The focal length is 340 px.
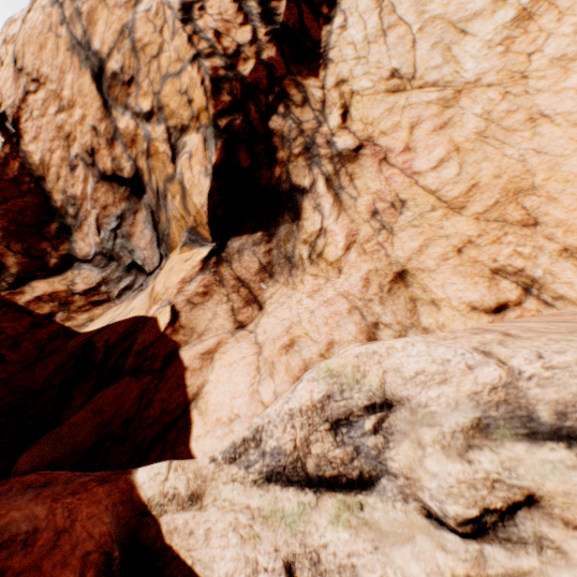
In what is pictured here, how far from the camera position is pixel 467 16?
37.4 ft

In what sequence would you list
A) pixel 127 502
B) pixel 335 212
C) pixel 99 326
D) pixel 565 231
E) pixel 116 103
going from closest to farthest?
pixel 127 502
pixel 565 231
pixel 335 212
pixel 99 326
pixel 116 103

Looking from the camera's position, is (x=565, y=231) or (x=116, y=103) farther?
(x=116, y=103)

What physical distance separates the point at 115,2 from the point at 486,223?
47.4ft

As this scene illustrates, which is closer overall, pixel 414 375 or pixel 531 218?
pixel 414 375

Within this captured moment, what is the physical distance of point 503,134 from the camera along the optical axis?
955 cm

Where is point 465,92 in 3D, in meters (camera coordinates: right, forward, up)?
(5.32, 10.60, 5.88)

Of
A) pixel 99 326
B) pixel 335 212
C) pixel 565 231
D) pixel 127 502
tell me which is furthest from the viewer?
pixel 99 326

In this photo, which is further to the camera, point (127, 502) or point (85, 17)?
point (85, 17)

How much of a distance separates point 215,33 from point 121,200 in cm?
673

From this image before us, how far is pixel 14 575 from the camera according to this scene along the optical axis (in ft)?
9.23

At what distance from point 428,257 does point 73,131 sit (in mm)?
14595

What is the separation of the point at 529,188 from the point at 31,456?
40.8ft

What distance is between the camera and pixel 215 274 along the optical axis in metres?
9.82

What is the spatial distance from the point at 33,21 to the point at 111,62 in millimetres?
5951

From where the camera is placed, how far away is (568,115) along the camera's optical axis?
9031 millimetres

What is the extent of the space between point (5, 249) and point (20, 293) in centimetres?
223

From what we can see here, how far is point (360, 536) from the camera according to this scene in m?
4.10

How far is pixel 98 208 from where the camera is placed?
1381cm

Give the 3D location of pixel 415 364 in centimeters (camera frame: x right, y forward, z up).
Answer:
(163, 450, -98)

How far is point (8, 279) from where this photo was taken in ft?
39.4

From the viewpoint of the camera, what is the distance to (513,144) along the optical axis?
933 cm

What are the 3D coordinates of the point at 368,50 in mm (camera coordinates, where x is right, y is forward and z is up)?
(2682, 11787, 8029)
